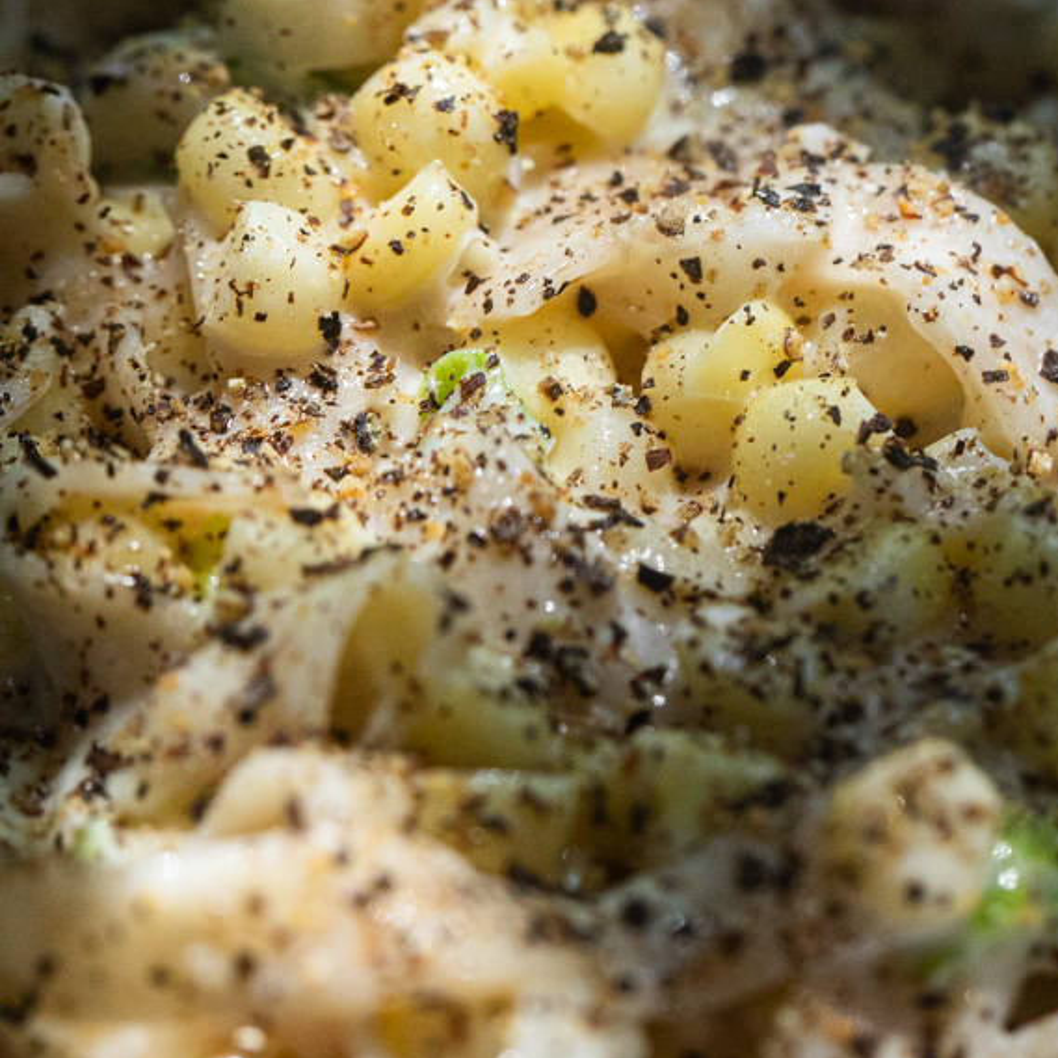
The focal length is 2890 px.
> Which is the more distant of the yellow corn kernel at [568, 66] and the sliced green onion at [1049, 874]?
the yellow corn kernel
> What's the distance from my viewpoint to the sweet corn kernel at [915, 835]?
0.123 metres
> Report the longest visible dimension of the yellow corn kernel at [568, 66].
0.012 metres
